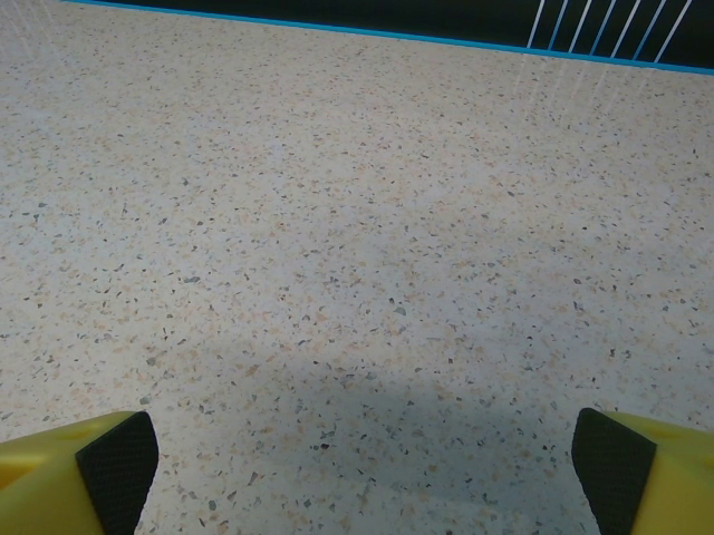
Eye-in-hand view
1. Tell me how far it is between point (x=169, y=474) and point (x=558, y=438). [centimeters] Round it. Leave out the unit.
15
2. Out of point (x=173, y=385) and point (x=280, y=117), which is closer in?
point (x=173, y=385)
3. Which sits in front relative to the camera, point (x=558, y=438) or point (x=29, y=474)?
point (x=29, y=474)
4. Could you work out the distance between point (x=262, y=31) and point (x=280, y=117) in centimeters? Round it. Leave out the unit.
14
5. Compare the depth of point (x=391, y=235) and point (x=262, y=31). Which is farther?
point (x=262, y=31)
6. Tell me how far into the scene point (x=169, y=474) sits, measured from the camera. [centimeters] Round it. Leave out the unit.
16
